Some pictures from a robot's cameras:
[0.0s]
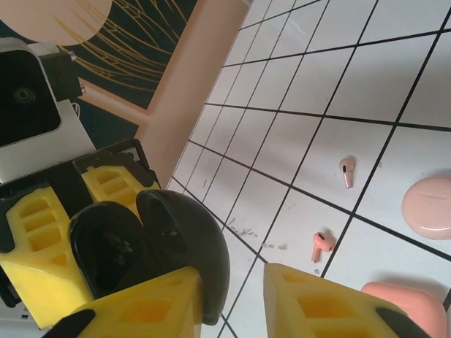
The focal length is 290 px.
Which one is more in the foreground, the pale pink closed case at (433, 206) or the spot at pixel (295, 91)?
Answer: The closer one is the pale pink closed case at (433, 206).
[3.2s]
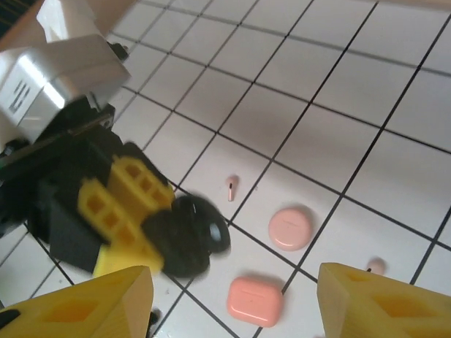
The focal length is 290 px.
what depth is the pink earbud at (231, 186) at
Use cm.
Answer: The camera is 37.9 cm from the pink earbud at (231, 186).
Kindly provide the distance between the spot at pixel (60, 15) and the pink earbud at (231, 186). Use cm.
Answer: Straight line: 27.5 cm.
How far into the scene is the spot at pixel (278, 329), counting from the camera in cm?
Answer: Depth: 30.3 cm.
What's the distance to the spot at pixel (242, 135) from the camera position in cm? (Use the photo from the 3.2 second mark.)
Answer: 41.9 cm, roughly.
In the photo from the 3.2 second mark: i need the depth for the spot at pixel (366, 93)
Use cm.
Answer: Estimated at 38.1 cm.
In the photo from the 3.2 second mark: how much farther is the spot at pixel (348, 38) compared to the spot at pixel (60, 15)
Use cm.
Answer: Around 29.4 cm, I think.
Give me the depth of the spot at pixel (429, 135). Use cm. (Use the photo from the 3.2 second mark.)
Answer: It's about 33.2 cm away.
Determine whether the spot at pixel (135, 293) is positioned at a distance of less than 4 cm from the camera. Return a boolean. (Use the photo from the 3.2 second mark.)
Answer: false
